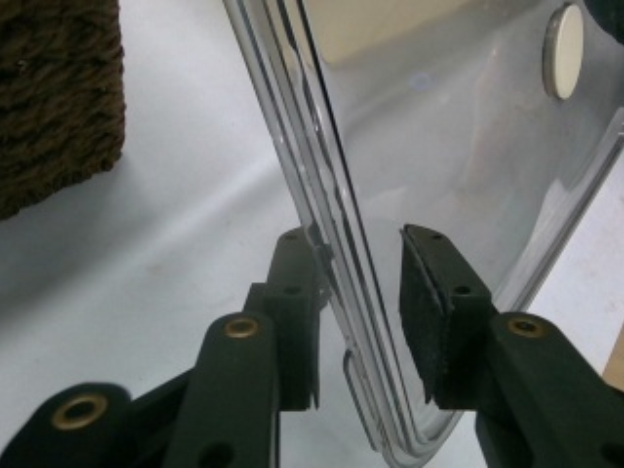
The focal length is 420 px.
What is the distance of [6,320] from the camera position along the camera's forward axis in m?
0.125

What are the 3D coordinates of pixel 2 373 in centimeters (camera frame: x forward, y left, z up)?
(11.9, 8.6, -3.9)

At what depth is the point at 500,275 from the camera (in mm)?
193

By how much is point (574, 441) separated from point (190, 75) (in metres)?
0.184

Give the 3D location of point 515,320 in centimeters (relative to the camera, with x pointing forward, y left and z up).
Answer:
(7.1, -3.5, -1.5)

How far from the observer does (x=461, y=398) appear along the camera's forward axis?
0.079 meters

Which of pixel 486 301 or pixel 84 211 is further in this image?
pixel 84 211

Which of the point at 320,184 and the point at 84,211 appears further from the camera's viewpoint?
the point at 84,211

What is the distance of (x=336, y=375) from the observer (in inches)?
5.80

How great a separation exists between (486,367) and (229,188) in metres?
0.122

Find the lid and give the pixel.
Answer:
(492,147)

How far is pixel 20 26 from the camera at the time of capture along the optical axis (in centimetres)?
8.8

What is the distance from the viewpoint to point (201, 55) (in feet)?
0.624

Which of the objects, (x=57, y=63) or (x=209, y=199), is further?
(x=209, y=199)

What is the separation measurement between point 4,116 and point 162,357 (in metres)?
0.080

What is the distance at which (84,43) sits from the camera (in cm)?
10.2

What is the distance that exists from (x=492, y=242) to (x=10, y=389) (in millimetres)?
185

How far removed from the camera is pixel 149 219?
0.151m
